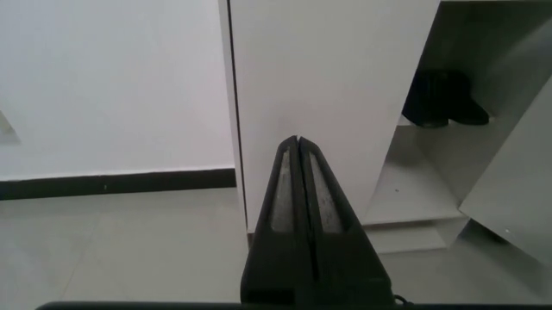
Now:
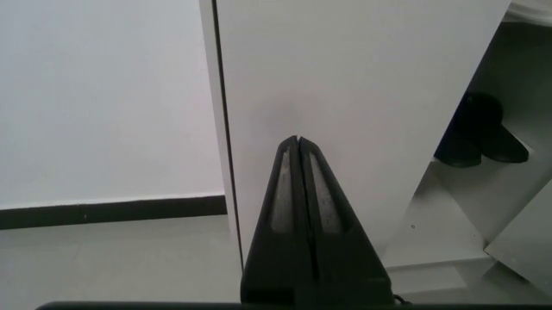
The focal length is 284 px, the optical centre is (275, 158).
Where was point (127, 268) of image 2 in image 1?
[143, 230]
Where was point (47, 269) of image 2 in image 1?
[74, 231]
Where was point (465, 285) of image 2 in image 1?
[445, 245]
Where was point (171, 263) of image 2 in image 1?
[183, 227]
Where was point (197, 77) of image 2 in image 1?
[208, 56]
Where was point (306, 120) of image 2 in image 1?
[299, 75]
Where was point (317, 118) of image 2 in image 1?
[308, 74]
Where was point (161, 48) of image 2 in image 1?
[178, 31]
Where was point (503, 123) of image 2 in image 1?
[471, 94]
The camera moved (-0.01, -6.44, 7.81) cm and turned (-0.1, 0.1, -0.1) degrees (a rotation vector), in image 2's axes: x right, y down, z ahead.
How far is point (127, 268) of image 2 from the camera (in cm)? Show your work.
In image 1: (143, 230)
Lens distortion: small
Without the rotation = (143, 230) rotated by (0.1, -0.1, 0.1) degrees = (142, 229)
Parallax in y = 229 - 268 = -39 px
Pixels from centre = 229 - 158 = 71 px
Depth = (focal length × move down - pixels from centre × move ahead) / parallax = (284 × (-6.44) - 71 × 7.81) / (-39) = (-1828.96 - 554.51) / (-39) = -2383.47 / (-39) = 61.1 cm
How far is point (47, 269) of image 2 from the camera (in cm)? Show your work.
In image 1: (74, 231)
Lens distortion: small
Without the rotation = (74, 231) rotated by (0.1, -0.1, 0.1) degrees = (73, 230)
Parallax in y = 230 - 269 = -39 px
Pixels from centre = 230 - 158 = 72 px
Depth = (focal length × move down - pixels from centre × move ahead) / parallax = (284 × (-6.44) - 72 × 7.81) / (-39) = (-1828.96 - 562.32) / (-39) = -2391.28 / (-39) = 61.3 cm
